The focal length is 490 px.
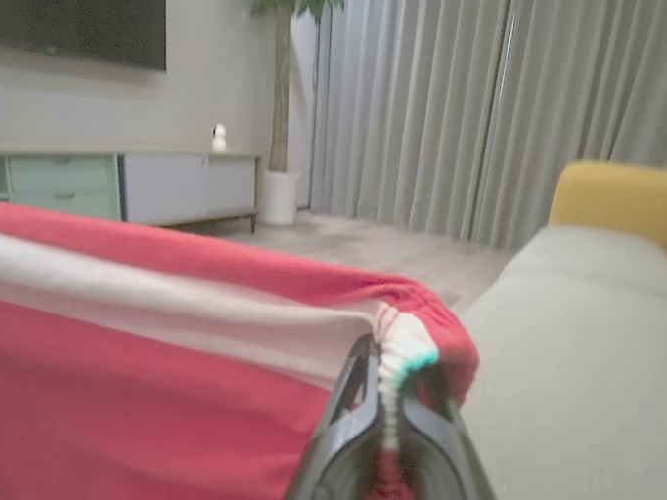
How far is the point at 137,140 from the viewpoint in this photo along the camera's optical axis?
276.7 cm

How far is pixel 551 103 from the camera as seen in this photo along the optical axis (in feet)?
10.68

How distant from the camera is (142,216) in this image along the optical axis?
246.3 cm

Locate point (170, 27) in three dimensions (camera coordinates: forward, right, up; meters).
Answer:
(2.828, -0.855, 1.171)

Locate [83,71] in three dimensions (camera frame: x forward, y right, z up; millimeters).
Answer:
(2483, -1149, 817)

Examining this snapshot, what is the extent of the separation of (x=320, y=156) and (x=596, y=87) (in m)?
2.11

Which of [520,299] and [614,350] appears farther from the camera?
[520,299]

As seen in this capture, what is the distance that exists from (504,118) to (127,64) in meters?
2.33

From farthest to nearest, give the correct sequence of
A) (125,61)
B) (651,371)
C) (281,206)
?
(281,206) → (125,61) → (651,371)

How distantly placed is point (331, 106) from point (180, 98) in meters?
1.43

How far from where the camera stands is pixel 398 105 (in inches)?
149.42

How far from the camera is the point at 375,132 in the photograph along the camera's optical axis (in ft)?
12.85

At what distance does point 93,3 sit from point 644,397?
2.65m

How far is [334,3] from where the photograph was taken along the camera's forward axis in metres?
3.18

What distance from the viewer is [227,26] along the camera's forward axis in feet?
10.40

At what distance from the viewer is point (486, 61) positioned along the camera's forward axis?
343.5 centimetres

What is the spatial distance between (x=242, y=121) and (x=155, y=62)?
0.76 metres

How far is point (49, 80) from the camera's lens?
235.4cm

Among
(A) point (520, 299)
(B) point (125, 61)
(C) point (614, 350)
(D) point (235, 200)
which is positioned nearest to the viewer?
(C) point (614, 350)

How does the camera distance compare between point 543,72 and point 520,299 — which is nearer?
point 520,299

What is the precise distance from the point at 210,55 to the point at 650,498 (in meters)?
3.17

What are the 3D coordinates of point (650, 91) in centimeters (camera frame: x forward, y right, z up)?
(295.8, 197.4, 99.6)

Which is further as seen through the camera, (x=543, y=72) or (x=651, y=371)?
(x=543, y=72)
